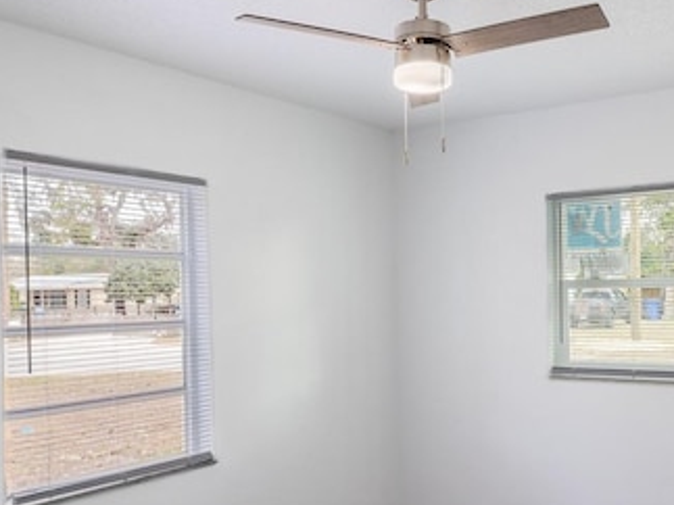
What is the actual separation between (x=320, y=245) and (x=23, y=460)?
193cm

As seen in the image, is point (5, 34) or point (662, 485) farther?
point (662, 485)

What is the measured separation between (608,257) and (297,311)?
1732mm

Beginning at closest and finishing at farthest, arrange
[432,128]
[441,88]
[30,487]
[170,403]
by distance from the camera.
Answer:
1. [441,88]
2. [30,487]
3. [170,403]
4. [432,128]

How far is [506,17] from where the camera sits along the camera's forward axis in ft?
9.45

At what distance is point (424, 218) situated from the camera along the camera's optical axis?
185 inches

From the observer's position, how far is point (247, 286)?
12.7 feet

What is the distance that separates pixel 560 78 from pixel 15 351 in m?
2.68

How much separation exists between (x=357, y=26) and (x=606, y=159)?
1703 millimetres

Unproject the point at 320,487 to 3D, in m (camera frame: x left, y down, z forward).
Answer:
(0.09, 1.33, 4.17)

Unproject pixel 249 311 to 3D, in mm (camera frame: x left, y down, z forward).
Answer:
(436, 309, 3864)

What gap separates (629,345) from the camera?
3.88 meters

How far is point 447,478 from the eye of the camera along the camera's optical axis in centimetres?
449

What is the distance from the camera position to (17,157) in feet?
9.89

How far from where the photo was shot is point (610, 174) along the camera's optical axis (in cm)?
392

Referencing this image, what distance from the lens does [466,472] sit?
4405 mm

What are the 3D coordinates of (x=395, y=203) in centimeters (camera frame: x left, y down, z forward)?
(-39, -31, 484)

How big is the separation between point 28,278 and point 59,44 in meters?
0.94

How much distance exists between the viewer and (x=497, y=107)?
419cm

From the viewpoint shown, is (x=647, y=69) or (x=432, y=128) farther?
(x=432, y=128)

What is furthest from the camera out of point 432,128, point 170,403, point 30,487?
point 432,128

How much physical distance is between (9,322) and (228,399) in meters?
1.12
